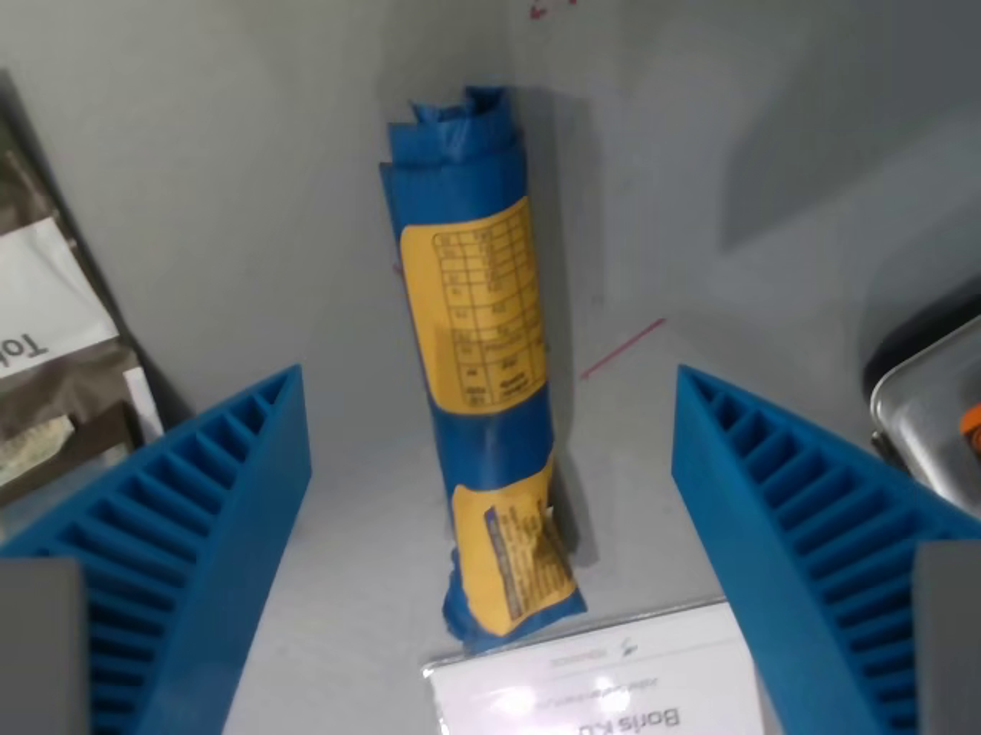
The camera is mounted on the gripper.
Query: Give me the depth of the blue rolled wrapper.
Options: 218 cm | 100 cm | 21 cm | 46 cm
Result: 21 cm
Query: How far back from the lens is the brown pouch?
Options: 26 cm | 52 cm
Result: 26 cm
